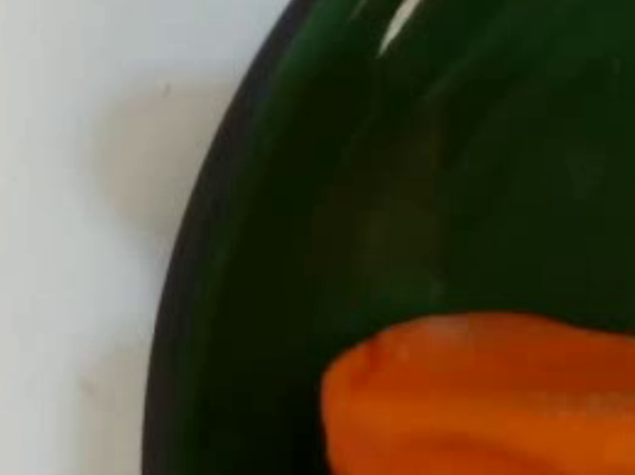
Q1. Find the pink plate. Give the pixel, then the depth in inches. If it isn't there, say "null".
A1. null

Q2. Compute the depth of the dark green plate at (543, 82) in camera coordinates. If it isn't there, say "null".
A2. approx. 8.8 inches

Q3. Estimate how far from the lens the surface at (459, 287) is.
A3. approx. 8.9 inches

